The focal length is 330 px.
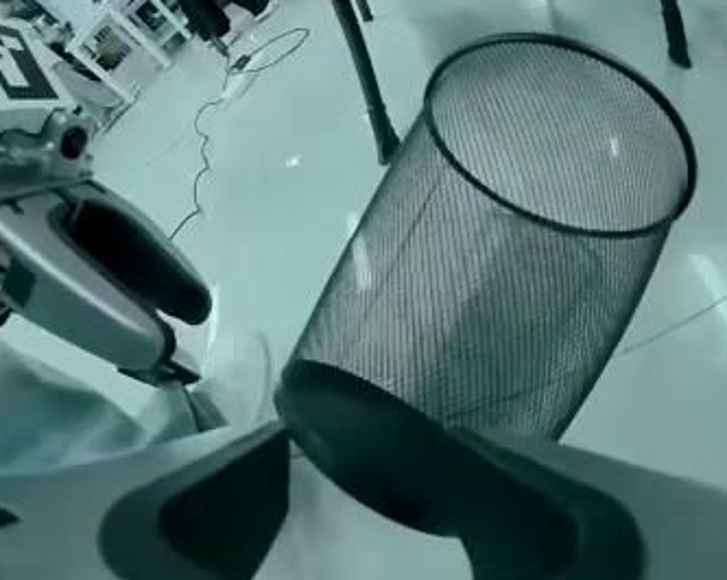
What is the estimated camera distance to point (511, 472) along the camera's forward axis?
63 mm

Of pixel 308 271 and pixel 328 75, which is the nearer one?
pixel 308 271

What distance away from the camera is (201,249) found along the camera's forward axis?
654mm

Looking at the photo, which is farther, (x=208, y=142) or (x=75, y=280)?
(x=208, y=142)

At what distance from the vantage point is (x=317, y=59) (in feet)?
2.598

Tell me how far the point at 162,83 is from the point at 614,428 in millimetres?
2871

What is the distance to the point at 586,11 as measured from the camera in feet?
1.388

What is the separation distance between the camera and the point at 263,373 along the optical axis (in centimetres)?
43.5

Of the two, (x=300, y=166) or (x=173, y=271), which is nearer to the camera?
(x=173, y=271)

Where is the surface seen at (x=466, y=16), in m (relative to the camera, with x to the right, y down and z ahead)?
(0.223, -0.603, 0.572)

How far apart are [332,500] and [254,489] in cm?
30.5

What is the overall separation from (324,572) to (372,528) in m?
0.083

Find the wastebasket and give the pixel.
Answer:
[535, 238]

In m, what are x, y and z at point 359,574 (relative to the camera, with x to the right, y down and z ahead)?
(-0.007, 0.297, 0.286)

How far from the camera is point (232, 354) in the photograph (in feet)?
1.386

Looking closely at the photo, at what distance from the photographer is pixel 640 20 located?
14.20 inches

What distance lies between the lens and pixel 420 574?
0.855 feet

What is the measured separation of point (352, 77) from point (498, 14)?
34.9cm
